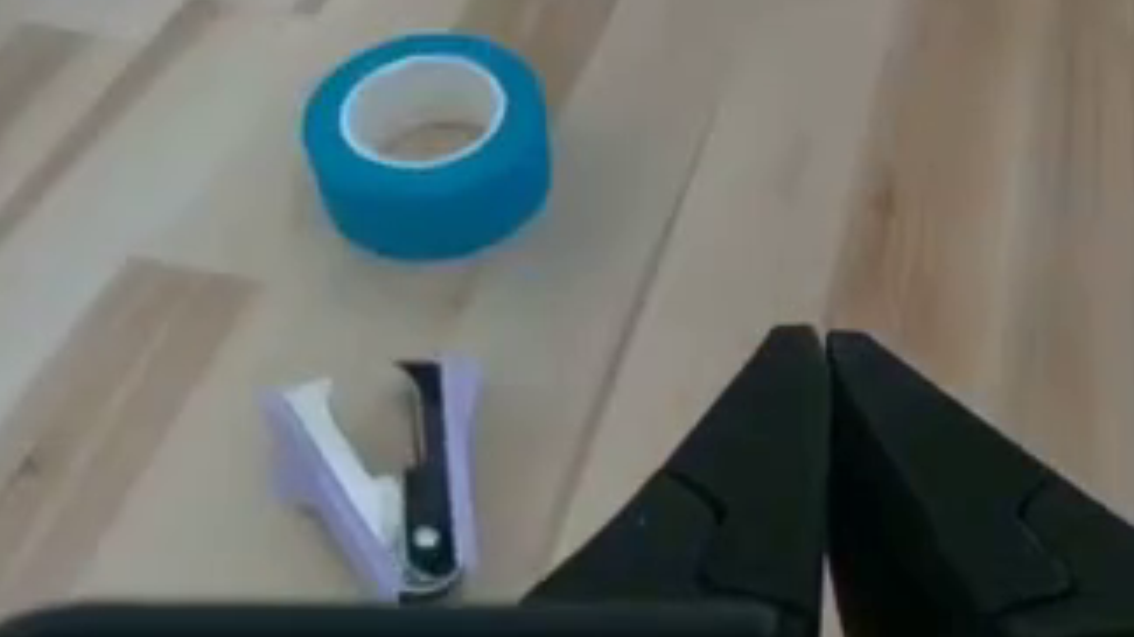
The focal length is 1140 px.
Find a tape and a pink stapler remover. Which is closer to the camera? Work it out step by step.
Tape: at (421, 208), depth ≈ 28.0 cm
Pink stapler remover: at (400, 519), depth ≈ 23.0 cm
Comparison: 23.0 < 28.0
Answer: pink stapler remover
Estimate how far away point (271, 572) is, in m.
0.236
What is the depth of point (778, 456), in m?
0.076
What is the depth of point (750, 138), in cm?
32.4
